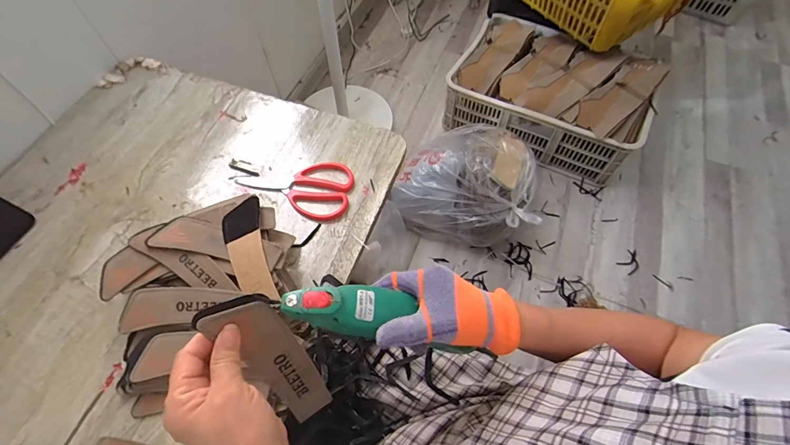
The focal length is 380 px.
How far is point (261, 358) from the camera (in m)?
0.339
